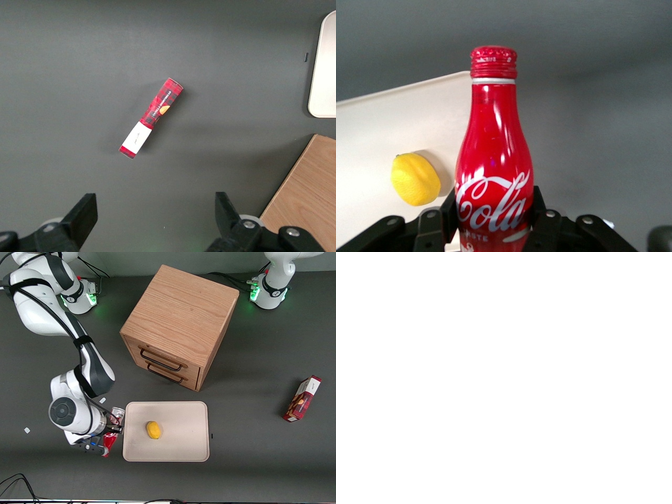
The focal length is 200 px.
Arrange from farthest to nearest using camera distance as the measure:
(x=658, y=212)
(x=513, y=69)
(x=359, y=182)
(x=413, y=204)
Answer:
(x=359, y=182), (x=658, y=212), (x=413, y=204), (x=513, y=69)

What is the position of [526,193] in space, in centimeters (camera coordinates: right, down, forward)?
(1.2, 4.2, 12.6)

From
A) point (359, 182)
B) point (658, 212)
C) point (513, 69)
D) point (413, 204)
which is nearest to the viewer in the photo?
point (513, 69)

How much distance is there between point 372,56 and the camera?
11.65 inches

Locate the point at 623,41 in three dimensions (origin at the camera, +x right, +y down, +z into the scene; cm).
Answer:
(15.7, -11.5, 27.1)

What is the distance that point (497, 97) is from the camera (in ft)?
0.40

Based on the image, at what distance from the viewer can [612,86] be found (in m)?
0.28

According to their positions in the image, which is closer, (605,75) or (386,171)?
(605,75)

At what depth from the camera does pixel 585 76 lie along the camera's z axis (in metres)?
0.28

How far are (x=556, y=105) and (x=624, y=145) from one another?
11.4 cm

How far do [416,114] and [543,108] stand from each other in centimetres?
18.9

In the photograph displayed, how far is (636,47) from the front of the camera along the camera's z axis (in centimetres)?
27.1

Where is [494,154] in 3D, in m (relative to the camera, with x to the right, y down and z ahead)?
(-0.007, 0.017, 0.119)

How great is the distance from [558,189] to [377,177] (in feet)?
0.93

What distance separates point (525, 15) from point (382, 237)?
0.28 metres

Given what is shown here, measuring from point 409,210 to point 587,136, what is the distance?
0.30 m

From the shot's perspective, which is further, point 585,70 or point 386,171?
point 386,171

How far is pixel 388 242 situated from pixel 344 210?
33.0 cm

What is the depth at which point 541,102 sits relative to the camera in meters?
0.29

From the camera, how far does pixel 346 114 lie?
1.018 feet

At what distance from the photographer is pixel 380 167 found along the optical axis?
0.32 meters

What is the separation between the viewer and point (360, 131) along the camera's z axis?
0.31 metres

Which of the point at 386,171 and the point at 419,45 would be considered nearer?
the point at 419,45
